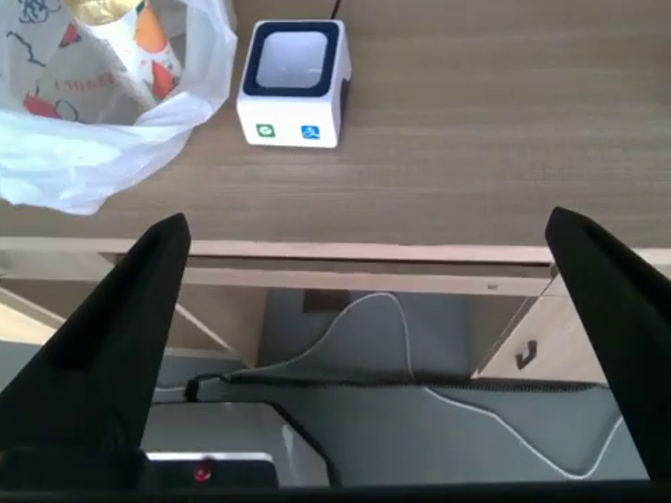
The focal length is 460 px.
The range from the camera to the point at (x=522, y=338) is 27 inches.
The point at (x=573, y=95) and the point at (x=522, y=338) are 14 inches apart.
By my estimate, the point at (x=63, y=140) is 13 inches from the camera.
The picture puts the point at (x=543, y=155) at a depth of 17 inches.
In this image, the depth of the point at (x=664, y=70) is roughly 18 inches.
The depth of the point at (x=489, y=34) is 20 inches.
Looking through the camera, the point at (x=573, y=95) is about 18 inches away.
